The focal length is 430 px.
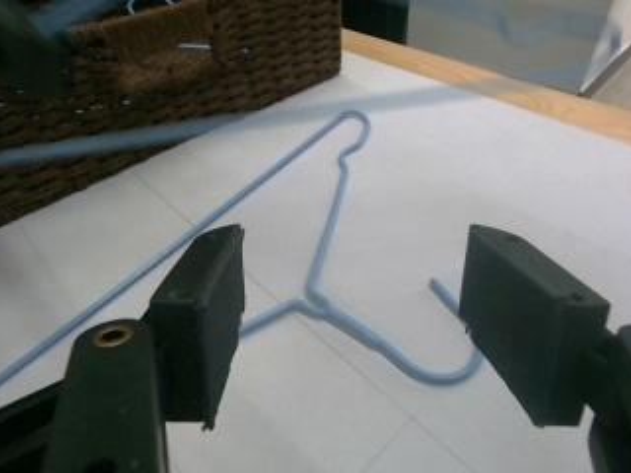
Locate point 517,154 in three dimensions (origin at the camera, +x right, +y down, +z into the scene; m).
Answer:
(0.162, -0.066, 0.343)

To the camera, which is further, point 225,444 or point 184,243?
point 184,243

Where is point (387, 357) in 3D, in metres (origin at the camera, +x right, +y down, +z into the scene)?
(0.037, 0.063, 0.223)

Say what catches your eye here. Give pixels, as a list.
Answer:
- flat hanger (332,227)

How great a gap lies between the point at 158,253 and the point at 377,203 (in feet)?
0.511

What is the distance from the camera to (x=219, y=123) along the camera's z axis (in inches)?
15.57

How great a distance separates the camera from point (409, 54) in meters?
0.541

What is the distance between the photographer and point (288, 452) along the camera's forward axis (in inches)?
7.59

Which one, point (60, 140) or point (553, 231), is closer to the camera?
point (553, 231)

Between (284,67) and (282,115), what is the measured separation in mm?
47

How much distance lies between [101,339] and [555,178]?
334 millimetres

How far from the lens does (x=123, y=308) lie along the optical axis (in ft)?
0.839

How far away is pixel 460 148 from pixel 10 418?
34.9cm

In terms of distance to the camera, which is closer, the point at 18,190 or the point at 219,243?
the point at 219,243

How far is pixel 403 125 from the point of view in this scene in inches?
15.08

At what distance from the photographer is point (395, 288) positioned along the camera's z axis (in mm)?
255

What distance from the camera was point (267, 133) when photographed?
0.387m

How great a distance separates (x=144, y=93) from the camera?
33.6 centimetres
